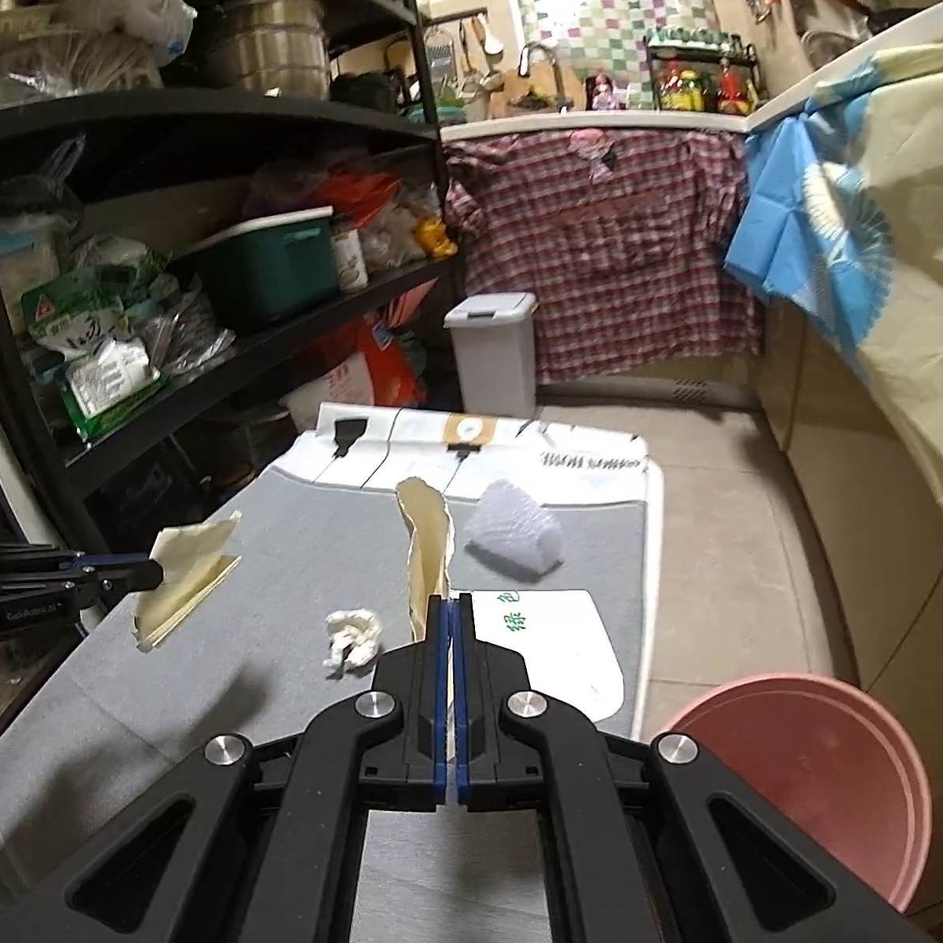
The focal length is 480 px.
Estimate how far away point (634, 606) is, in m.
0.32
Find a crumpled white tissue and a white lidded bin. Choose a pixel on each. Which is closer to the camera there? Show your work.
Crumpled white tissue: at (355, 637), depth ≈ 32.8 cm
White lidded bin: at (492, 352), depth ≈ 112.1 cm
Compare the depths: 32.8 < 112.1
Answer: crumpled white tissue
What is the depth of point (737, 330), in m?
1.02
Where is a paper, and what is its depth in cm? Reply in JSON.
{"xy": [182, 580], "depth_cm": 25.6}
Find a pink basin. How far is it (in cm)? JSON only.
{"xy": [810, 773], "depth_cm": 27.8}
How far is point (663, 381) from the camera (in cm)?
126.1
